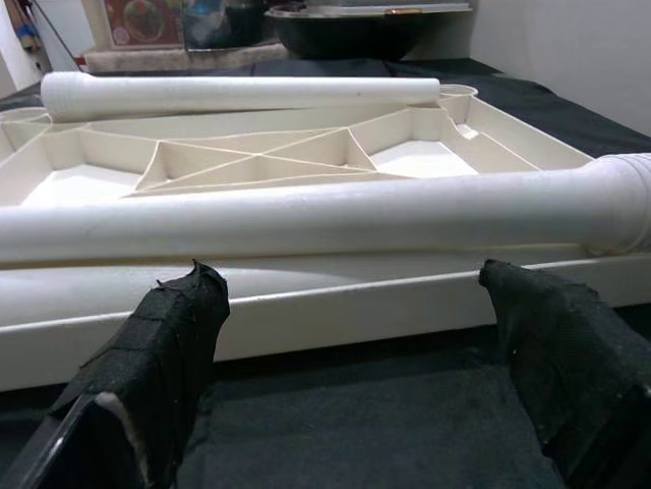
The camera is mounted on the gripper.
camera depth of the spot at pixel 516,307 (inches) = 3.5
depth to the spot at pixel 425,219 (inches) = 6.8
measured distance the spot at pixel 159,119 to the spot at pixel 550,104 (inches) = 18.5
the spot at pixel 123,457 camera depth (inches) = 2.4
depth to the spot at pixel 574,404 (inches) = 2.7
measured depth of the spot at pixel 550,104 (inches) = 20.7
